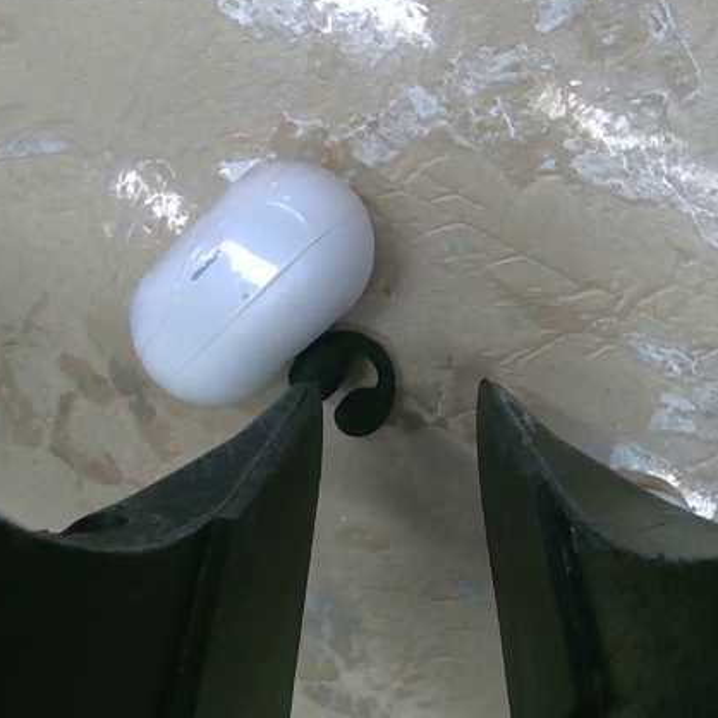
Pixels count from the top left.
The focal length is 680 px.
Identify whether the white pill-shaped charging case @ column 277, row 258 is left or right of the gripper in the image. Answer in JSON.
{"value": "left"}
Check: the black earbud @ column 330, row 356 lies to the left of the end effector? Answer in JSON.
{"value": true}
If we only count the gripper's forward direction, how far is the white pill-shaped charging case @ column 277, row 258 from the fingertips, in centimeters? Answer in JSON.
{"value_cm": 2.2}
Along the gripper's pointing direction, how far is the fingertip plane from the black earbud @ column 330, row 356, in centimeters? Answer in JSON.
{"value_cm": 1.6}
